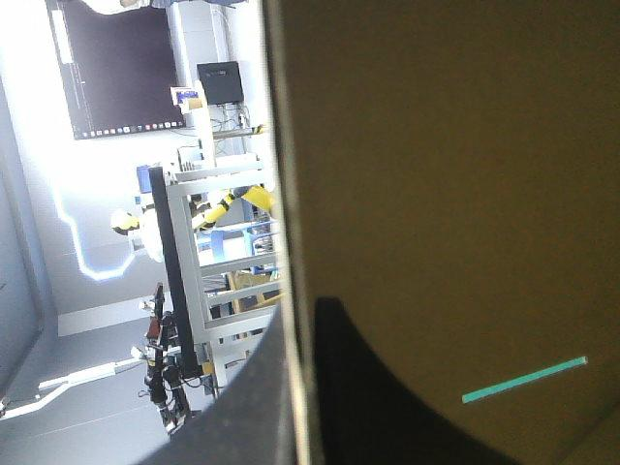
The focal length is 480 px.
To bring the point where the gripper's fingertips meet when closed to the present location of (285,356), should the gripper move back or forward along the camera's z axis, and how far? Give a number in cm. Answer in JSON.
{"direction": "back", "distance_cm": 3.2}

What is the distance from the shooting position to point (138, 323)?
6.202m

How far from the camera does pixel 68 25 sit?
5.607 m

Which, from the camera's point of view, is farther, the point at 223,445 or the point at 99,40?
the point at 99,40

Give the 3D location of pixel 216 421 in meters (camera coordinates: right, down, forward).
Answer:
(-0.013, 0.030, 0.069)

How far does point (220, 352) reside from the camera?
8.351ft

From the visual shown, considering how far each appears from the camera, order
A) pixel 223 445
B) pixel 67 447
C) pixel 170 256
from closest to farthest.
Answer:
pixel 223 445, pixel 170 256, pixel 67 447

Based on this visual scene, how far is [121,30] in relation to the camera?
18.958 ft

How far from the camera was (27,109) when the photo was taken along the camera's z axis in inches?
222.09

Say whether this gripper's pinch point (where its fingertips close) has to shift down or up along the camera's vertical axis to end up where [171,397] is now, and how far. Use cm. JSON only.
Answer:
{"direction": "down", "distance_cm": 99.4}

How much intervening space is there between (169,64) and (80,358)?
365.8 centimetres

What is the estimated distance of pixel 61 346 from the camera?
577.0 centimetres

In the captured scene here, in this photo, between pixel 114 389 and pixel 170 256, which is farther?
pixel 114 389

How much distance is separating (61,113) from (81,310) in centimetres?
253.0

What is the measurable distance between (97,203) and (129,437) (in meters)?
2.796

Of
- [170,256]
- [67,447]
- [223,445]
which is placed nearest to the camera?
[223,445]

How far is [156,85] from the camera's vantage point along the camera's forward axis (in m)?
6.007

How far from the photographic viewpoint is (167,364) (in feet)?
8.588

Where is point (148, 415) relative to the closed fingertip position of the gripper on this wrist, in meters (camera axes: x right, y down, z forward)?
(-1.668, 2.156, 4.985)

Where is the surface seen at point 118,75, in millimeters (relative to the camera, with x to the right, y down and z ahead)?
(-2278, -1619, 5855)

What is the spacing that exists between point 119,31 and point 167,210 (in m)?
4.514

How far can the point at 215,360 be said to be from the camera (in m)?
2.526

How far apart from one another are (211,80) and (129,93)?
1.013m

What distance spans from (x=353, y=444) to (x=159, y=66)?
21.146ft

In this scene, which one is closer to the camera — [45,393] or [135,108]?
[45,393]

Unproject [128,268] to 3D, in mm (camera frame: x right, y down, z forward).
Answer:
(-2355, 801, 6364)

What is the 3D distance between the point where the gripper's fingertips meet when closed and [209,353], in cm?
251.9
